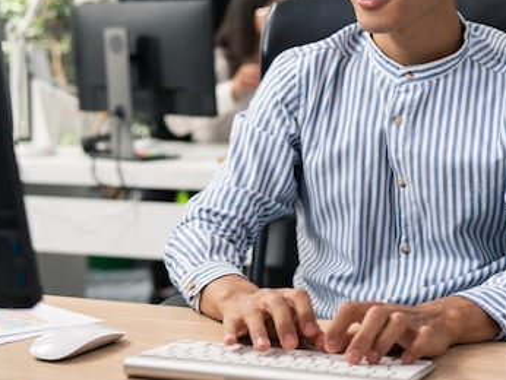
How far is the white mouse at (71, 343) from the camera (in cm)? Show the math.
Edges: (30, 354), (121, 331)
True span: about 9.2 cm
Apparent span = sqrt((121 - 30)^2 + (354 - 331)^2) = 94 px
Focal length: about 1140 px
Distance = focal length * true span / apparent span = 1140 * 9.2 / 94 = 111.6 cm
